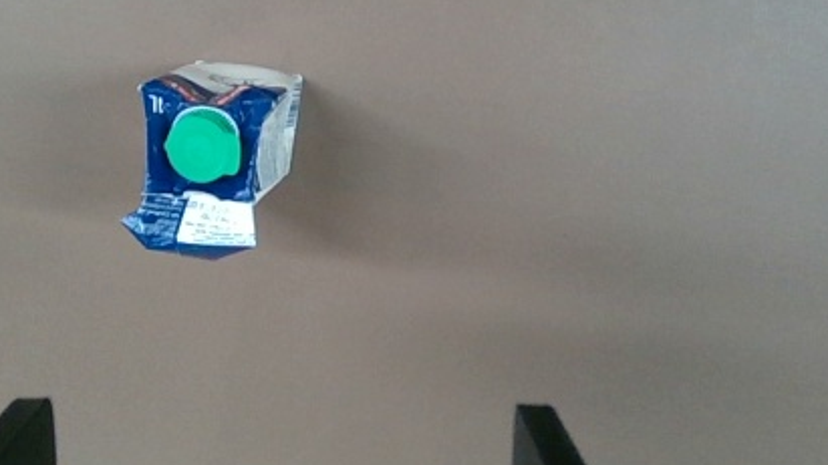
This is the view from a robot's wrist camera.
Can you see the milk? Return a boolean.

true

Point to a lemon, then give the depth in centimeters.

I can't tell, because I don't see any lemon.

